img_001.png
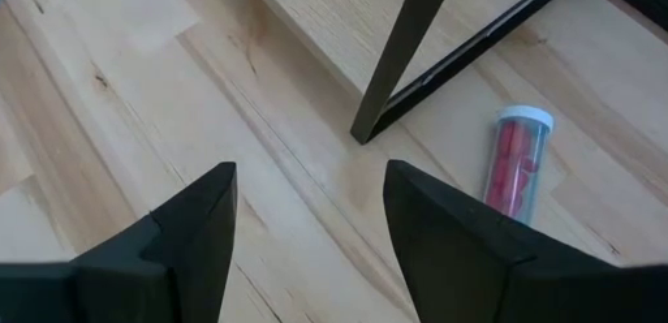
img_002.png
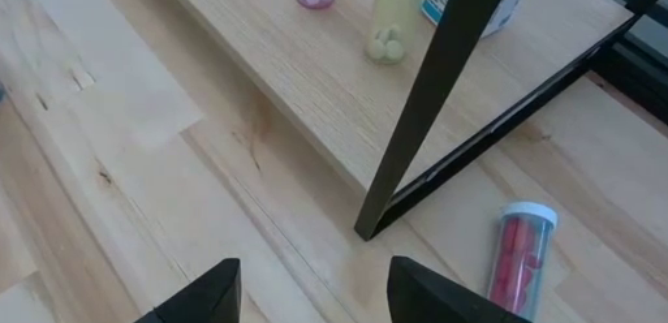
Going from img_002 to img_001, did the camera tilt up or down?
down
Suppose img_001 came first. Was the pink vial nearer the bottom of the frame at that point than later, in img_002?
no
